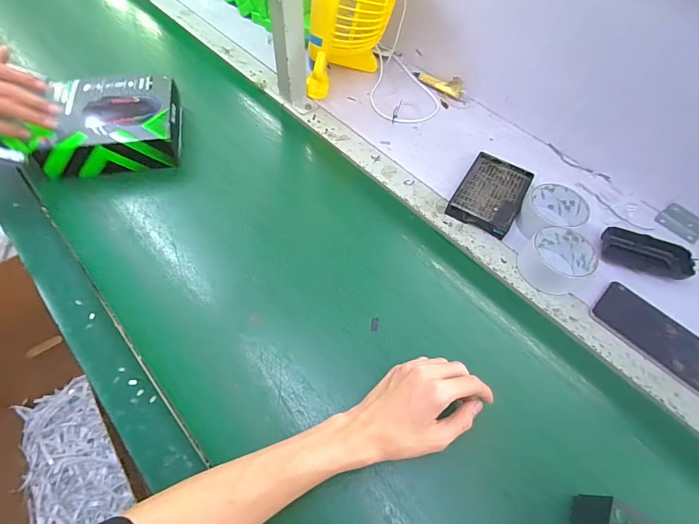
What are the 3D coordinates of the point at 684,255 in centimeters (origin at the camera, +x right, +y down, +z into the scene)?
(44.7, -0.8, 49.4)

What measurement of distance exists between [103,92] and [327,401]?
0.562 m

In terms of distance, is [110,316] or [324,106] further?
[324,106]

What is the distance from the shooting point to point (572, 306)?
46.8cm

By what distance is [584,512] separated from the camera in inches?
12.90

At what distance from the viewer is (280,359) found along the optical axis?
409 millimetres

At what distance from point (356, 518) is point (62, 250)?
0.480 meters

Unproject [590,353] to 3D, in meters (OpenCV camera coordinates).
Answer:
(0.291, 0.112, 0.442)

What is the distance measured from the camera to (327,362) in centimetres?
41.0

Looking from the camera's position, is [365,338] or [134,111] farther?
[134,111]

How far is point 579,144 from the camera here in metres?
0.688

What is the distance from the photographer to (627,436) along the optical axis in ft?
1.291

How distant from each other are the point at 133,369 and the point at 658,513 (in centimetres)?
56.4

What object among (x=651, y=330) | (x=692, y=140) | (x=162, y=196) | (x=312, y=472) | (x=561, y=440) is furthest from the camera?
(x=692, y=140)

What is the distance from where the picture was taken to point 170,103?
544 mm

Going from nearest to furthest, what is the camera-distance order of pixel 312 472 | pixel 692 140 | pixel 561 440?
1. pixel 312 472
2. pixel 561 440
3. pixel 692 140

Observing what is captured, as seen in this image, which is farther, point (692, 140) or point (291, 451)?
point (692, 140)

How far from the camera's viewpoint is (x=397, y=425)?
32.6 cm

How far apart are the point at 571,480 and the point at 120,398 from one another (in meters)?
0.478

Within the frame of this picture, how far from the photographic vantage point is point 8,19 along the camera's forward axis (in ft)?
2.882

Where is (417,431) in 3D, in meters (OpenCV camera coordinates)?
(0.061, 0.154, 0.324)

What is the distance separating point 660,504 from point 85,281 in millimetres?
687

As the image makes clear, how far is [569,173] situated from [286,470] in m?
0.598
